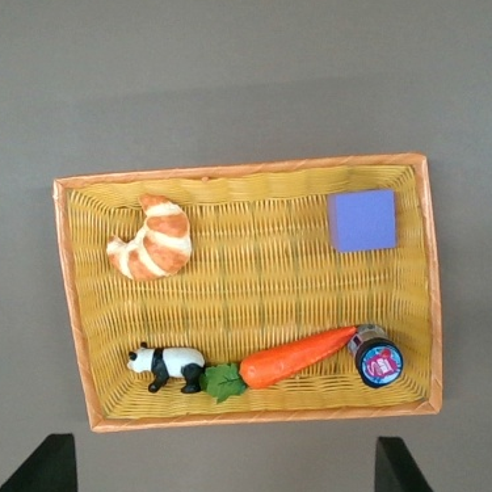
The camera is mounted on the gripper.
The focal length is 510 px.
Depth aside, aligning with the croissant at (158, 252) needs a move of 10 centimetres to the left and 5 centimetres up.
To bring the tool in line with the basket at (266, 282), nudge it right.
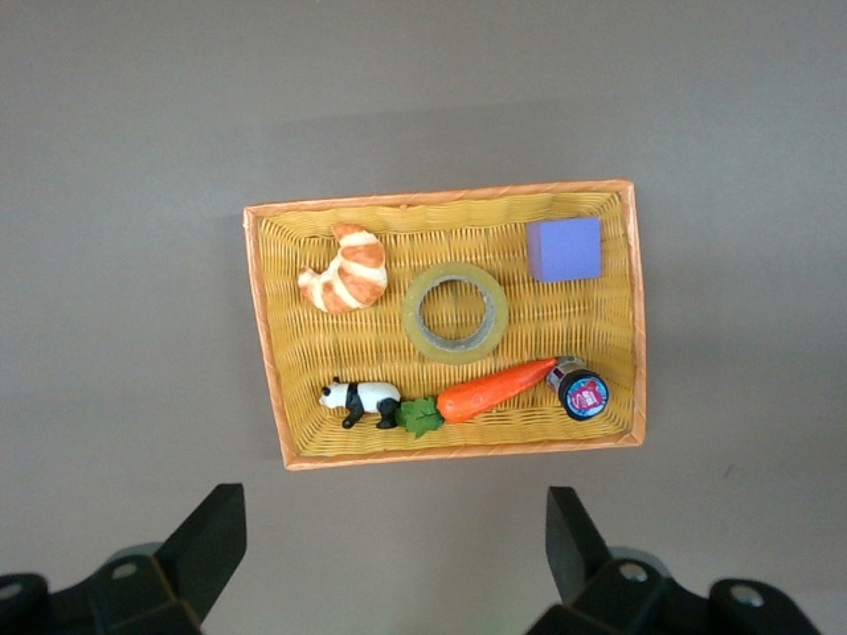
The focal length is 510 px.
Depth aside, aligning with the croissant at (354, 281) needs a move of 7 centimetres to the left and 7 centimetres up.
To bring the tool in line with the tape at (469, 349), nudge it right.
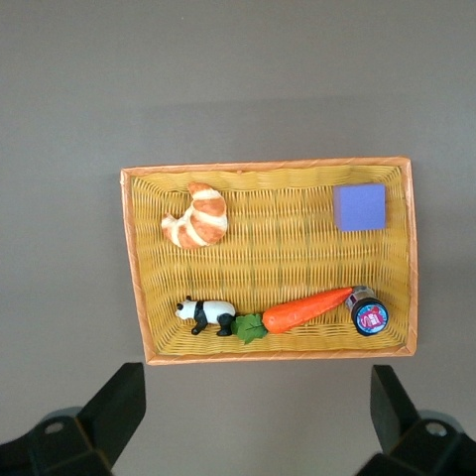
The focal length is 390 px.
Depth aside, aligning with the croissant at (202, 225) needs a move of 10 centimetres to the left and 5 centimetres up.
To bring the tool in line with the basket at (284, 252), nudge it right.
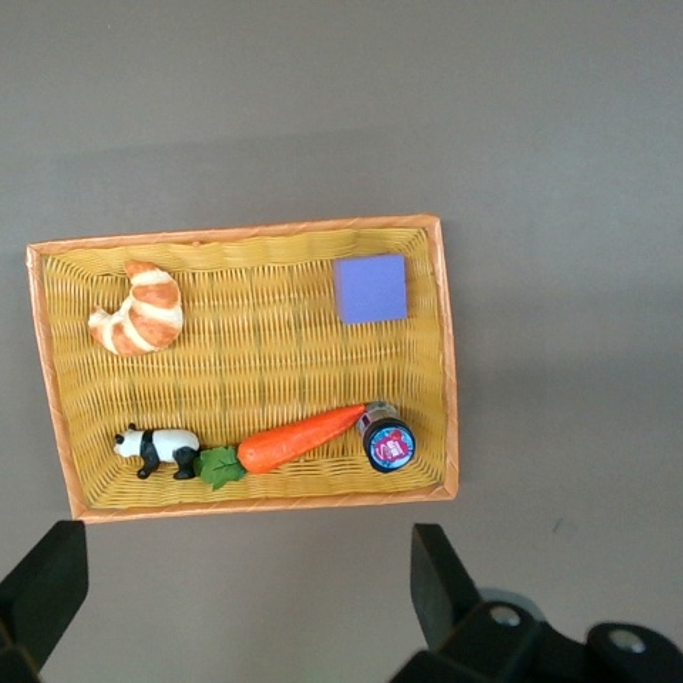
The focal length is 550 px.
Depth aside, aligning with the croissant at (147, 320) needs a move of 12 centimetres to the left and 6 centimetres up.
